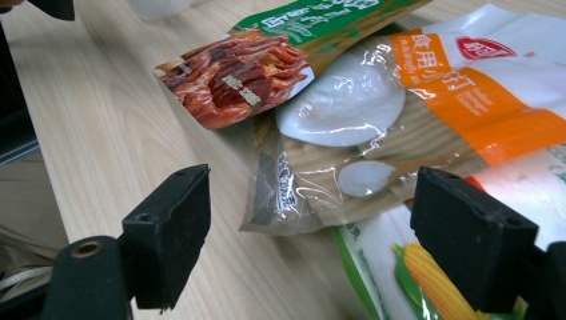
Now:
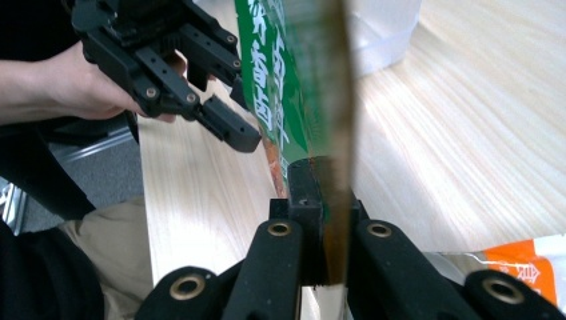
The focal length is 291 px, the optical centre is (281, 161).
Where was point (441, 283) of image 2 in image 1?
on the gripper
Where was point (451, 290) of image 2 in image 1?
on the gripper
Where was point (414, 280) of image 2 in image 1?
on the gripper
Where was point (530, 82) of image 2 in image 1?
out of view
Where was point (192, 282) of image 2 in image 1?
on the gripper
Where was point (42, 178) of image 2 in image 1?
out of view
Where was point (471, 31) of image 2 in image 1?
out of view
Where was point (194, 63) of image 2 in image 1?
out of view
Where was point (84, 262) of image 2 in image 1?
out of view
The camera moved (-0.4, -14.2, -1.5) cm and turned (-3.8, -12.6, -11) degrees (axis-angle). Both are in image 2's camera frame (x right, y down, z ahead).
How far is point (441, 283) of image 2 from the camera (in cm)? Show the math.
Same point in image 1: it moves with the camera, so can't triangulate
Depth by eye ≈ 5.3 cm
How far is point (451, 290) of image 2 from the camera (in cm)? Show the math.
Same point in image 1: it moves with the camera, so can't triangulate
Depth by eye ≈ 5.2 cm
